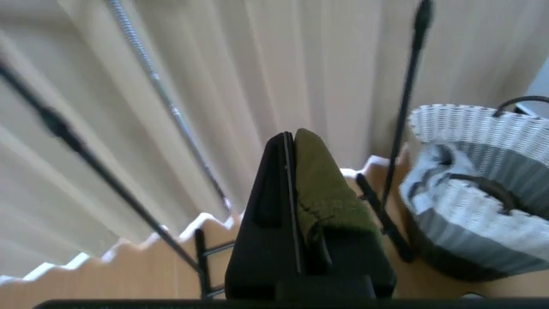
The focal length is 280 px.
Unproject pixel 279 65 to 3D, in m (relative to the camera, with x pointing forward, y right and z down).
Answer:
(0.797, 0.023, -0.245)

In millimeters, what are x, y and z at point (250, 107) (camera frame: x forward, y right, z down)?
(846, -60, -134)

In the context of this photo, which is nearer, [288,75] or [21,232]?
[288,75]

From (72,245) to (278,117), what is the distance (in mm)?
960

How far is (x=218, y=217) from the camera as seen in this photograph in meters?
1.21

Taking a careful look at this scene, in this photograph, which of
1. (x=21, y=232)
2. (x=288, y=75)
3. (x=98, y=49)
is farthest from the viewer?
(x=21, y=232)

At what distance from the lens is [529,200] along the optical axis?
2.808 ft

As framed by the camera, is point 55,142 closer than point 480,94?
Yes

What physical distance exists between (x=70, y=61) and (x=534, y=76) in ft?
5.24

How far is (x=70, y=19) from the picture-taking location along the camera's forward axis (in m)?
0.61

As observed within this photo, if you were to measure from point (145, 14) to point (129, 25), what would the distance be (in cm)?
4.0

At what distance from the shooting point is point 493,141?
0.85 m

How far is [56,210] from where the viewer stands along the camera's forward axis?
984mm

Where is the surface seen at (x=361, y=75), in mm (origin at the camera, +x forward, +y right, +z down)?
(887, 286, -241)

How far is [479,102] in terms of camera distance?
1.14m

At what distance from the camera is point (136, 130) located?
0.85 meters

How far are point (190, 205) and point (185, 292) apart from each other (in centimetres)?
33.1

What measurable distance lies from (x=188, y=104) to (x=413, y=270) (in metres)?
0.92

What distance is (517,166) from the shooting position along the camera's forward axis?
85.7cm

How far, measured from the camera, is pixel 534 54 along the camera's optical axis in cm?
104.2

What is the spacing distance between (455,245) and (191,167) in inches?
33.05

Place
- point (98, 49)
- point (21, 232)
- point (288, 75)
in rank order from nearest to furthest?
1. point (98, 49)
2. point (288, 75)
3. point (21, 232)

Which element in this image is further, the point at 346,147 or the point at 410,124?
the point at 346,147
